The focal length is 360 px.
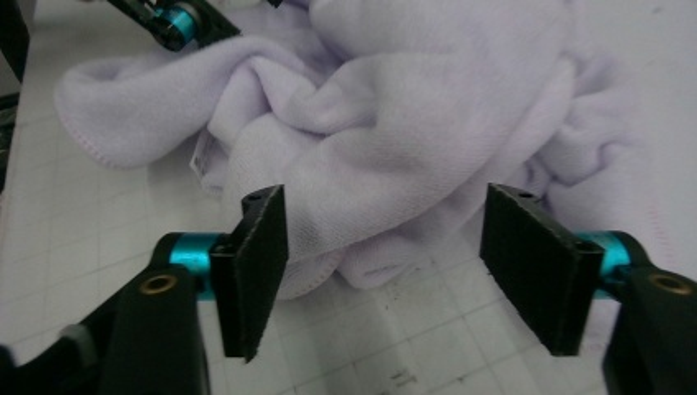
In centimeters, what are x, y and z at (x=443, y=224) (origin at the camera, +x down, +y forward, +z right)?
(1.1, 13.9, 3.7)

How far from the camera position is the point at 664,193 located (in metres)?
0.16

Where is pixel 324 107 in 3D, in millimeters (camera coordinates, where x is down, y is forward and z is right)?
(-33, 132, -9)

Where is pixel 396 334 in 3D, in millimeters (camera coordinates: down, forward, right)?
(52, 135, 19)

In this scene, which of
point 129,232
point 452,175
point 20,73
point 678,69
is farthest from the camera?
point 20,73

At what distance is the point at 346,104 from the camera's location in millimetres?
130

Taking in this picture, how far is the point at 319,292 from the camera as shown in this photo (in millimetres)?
146

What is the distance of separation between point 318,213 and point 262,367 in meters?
0.07

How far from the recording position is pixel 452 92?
0.11 m

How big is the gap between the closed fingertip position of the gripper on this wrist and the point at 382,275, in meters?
0.04

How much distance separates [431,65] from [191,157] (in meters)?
0.13

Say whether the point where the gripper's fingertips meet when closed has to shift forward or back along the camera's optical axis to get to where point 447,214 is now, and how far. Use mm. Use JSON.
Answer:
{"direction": "forward", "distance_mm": 25}

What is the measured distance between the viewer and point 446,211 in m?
0.14

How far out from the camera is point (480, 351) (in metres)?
0.13

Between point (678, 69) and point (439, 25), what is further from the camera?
point (678, 69)

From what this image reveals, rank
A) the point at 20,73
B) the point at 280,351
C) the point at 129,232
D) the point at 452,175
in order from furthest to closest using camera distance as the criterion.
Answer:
the point at 20,73 → the point at 129,232 → the point at 280,351 → the point at 452,175

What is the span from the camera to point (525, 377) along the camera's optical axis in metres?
0.12

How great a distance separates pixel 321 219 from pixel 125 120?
0.299 ft

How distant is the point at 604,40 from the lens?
0.21m

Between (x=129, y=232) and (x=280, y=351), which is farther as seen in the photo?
(x=129, y=232)

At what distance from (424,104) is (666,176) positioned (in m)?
0.13

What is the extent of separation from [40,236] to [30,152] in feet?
0.20

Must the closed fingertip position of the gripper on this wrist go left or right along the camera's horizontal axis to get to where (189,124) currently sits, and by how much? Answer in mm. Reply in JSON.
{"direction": "left", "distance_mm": 74}

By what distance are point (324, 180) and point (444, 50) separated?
0.187ft

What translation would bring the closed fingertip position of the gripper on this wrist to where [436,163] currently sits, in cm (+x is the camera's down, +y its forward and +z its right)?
(-1.7, -0.1, 1.9)

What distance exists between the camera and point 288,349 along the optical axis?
5.33 inches

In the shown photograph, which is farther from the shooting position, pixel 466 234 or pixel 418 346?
pixel 466 234
